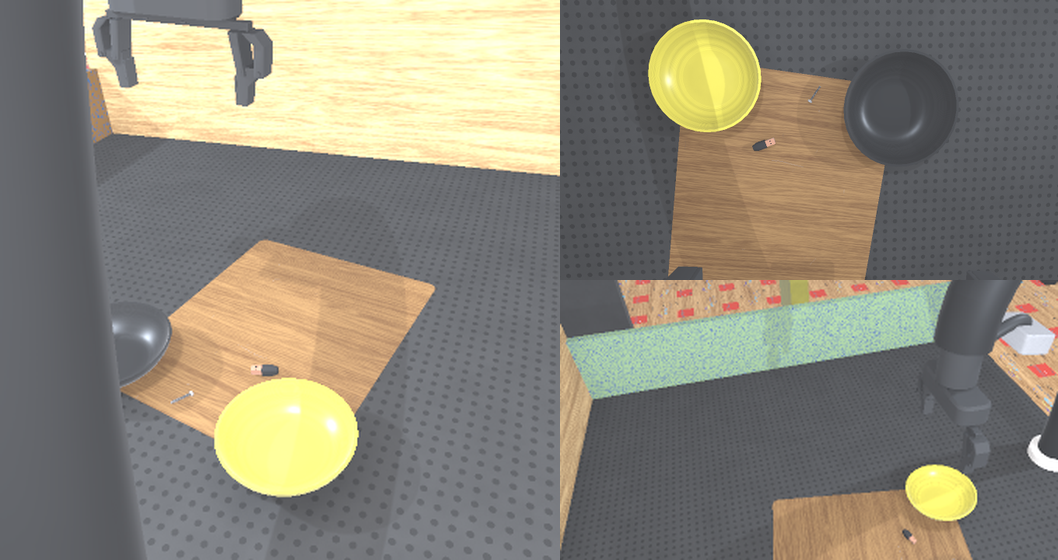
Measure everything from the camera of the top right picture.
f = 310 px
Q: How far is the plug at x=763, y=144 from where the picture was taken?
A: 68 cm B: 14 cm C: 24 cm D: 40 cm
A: D
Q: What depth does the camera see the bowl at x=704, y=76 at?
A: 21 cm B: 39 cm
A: B
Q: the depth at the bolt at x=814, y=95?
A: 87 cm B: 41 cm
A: B
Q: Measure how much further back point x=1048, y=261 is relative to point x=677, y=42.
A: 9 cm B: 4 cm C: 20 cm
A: A
